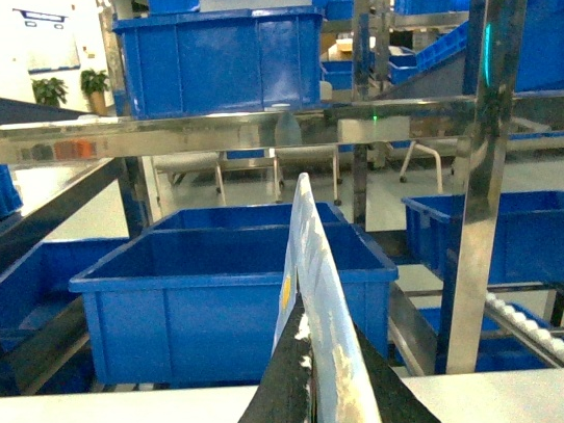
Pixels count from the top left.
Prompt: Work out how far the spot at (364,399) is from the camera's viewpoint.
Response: Around 6.7 centimeters.

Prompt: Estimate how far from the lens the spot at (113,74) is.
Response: Close to 102.0 centimeters.

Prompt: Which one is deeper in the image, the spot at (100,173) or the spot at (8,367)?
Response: The spot at (100,173) is the farther one.

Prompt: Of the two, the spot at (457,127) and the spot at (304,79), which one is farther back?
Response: I think the spot at (304,79).

